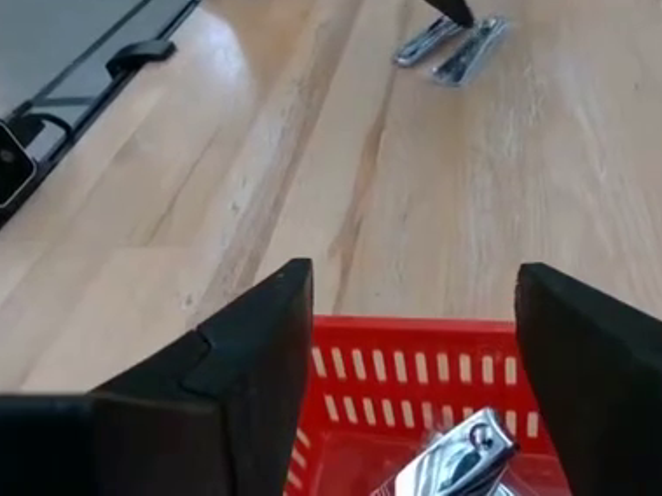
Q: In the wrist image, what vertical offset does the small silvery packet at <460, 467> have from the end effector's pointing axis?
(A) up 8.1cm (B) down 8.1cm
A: B
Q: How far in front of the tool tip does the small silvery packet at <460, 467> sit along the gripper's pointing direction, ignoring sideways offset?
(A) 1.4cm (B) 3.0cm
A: B
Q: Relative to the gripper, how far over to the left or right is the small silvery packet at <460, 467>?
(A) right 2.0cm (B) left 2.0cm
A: A
